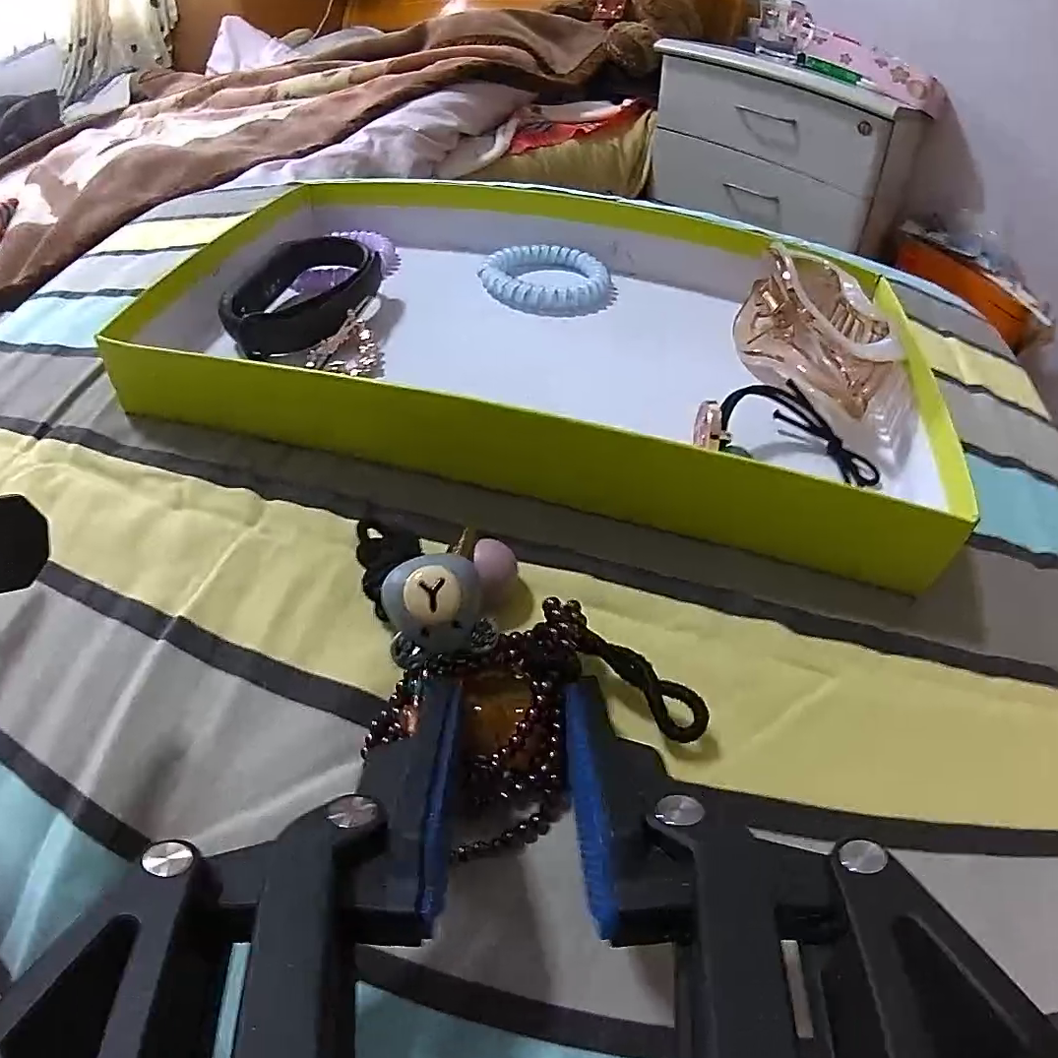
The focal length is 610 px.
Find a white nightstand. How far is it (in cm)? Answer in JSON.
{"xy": [767, 144], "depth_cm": 72.9}
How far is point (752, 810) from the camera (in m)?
0.11
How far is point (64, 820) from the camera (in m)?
0.10
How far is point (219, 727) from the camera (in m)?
0.12
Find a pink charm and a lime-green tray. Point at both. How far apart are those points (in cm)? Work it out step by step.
Pink charm: at (493, 556), depth ≈ 13.8 cm
Lime-green tray: at (761, 508), depth ≈ 14.0 cm
Offset in the image plane ≈ 6.7 cm
Depth offset = 14.0 − 13.8 = 0.2 cm
Distance = √(offset in the image plane² + depth offset²) = √(6.7² + 0.2²) = 6.7 cm
